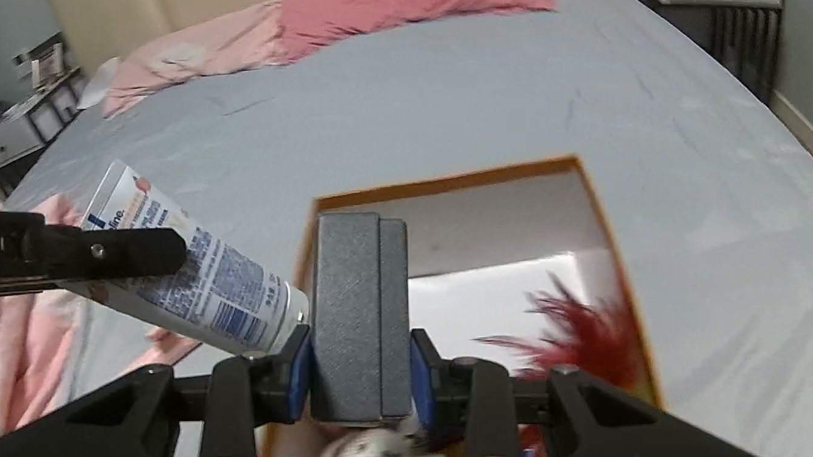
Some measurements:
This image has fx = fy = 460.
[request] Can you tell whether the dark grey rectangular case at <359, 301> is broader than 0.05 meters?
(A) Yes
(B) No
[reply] (B)
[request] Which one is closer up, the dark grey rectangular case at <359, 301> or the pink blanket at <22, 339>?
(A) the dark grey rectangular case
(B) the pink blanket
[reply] (A)
